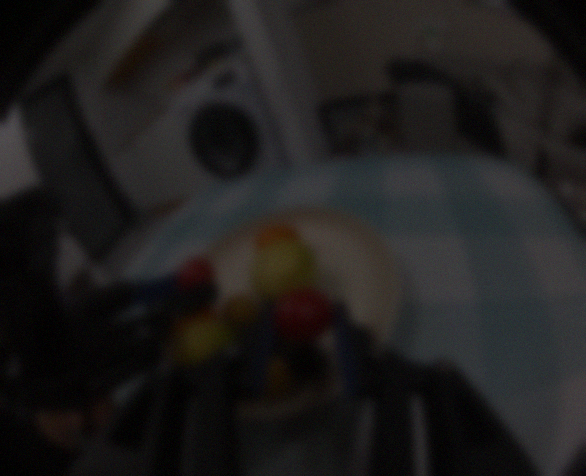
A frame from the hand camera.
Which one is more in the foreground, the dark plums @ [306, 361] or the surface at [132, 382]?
the dark plums @ [306, 361]
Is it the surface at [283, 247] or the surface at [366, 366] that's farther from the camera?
the surface at [283, 247]
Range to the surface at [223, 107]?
36.4 inches
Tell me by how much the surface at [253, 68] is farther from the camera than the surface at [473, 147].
9.0 inches
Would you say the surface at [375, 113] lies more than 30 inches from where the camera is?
yes
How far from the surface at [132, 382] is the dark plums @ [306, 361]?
7.7 inches
